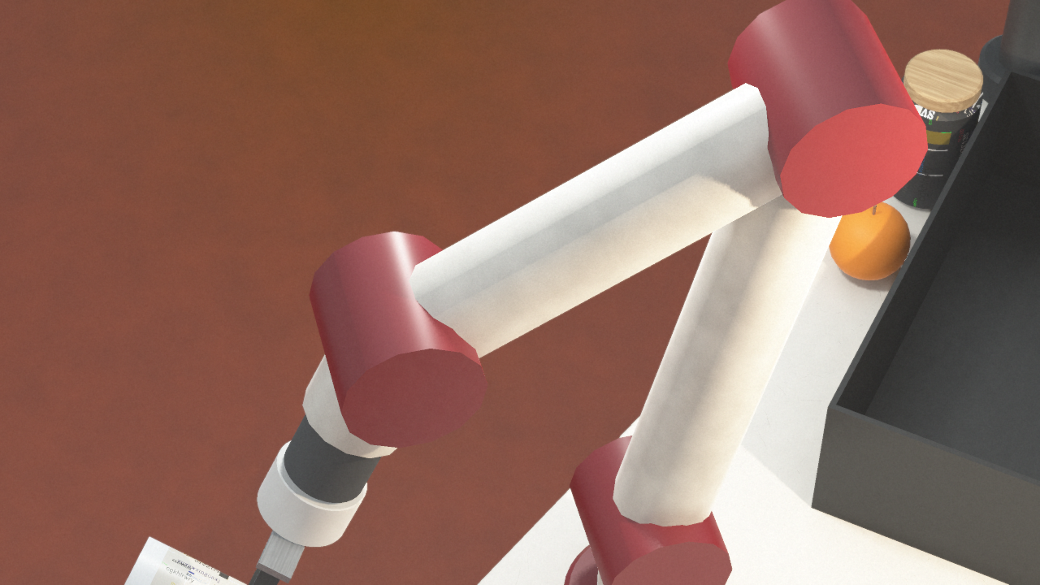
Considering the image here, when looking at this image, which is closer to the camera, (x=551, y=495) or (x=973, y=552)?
(x=973, y=552)

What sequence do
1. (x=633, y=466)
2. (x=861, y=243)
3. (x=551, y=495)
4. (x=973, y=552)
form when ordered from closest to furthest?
(x=633, y=466) < (x=973, y=552) < (x=861, y=243) < (x=551, y=495)

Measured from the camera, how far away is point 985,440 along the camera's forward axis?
1847 millimetres

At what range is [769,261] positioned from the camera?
1430 mm

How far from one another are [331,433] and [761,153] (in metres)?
0.32

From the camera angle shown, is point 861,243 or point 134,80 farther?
point 134,80

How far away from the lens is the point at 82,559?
2598 mm

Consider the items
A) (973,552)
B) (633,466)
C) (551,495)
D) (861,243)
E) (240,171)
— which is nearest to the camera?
(633,466)

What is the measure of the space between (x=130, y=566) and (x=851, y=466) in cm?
108.4

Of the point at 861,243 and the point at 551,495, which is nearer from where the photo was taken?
the point at 861,243

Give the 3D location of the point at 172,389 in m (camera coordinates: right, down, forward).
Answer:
(-0.399, 0.111, 2.758)

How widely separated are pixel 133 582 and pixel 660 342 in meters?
1.31

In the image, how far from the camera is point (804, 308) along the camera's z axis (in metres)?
1.94

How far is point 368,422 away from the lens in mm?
1420

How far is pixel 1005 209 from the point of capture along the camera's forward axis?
2013 mm

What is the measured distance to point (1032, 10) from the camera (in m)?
2.02

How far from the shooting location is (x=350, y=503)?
1.51m

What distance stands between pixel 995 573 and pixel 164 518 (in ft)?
3.76

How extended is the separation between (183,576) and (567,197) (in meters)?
0.40

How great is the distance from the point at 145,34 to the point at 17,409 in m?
0.64

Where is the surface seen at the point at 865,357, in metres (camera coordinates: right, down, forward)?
(0.255, 0.048, 1.770)

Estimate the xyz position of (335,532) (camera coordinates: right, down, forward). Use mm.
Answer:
(-117, 152, 1522)

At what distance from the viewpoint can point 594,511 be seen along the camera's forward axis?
5.373 feet
